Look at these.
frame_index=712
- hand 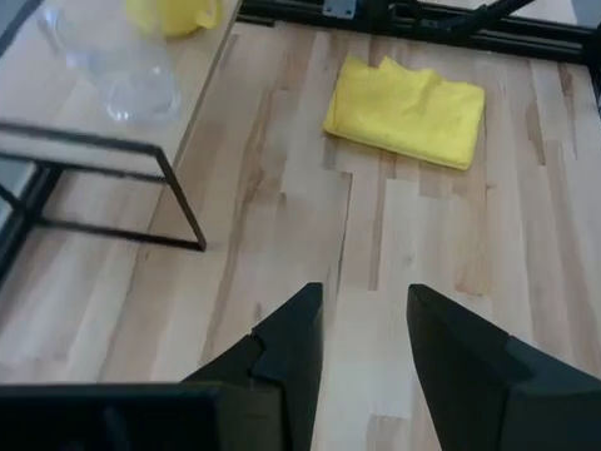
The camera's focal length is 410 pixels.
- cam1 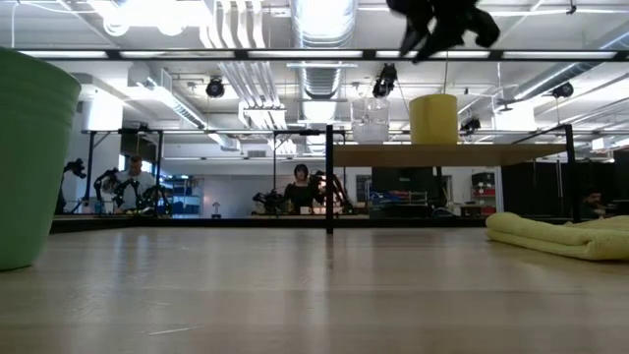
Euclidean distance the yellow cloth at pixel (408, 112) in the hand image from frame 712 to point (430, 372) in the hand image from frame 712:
0.59 meters.
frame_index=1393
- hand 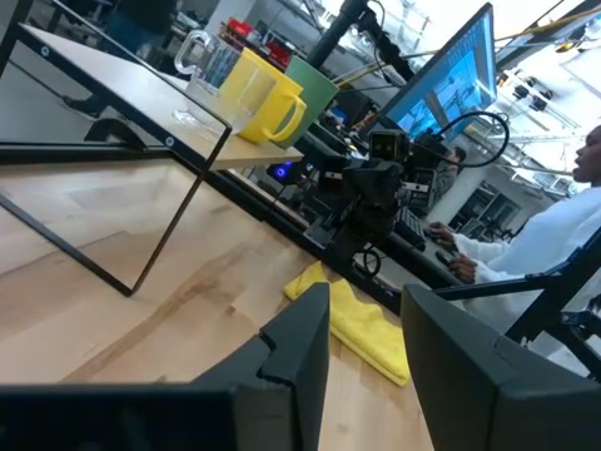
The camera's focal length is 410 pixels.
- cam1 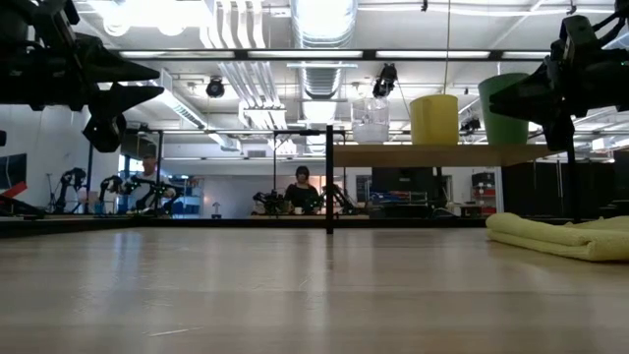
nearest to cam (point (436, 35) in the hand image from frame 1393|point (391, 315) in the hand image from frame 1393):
Point (391, 315) in the hand image from frame 1393.
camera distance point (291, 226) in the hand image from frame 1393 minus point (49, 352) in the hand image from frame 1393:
0.58 meters.
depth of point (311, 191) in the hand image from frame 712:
0.54 meters.
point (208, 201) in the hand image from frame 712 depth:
0.53 meters.
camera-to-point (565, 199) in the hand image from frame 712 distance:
0.53 meters.
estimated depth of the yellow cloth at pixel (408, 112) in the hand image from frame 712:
0.63 meters.
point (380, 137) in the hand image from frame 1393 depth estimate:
0.63 meters.
